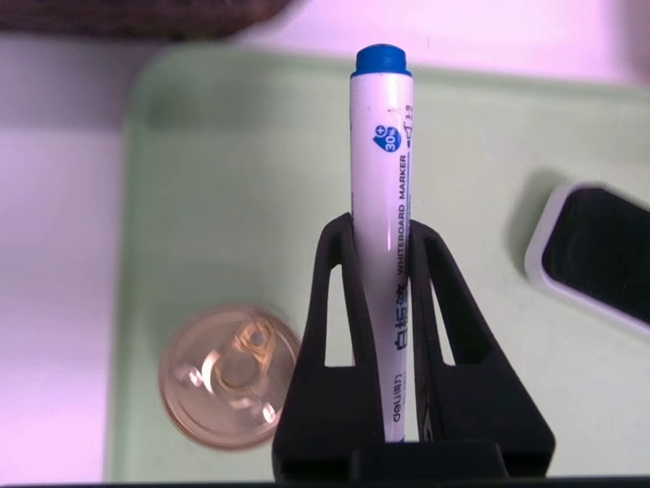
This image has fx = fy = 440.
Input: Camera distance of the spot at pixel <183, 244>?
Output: 234 millimeters
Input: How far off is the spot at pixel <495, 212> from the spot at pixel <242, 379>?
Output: 161 millimeters
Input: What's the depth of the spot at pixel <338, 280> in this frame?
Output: 238 millimeters
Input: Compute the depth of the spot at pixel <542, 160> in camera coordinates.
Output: 243 millimeters
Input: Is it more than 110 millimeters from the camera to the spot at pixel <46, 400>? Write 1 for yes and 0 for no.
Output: 1
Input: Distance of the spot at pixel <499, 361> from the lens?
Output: 82 millimeters
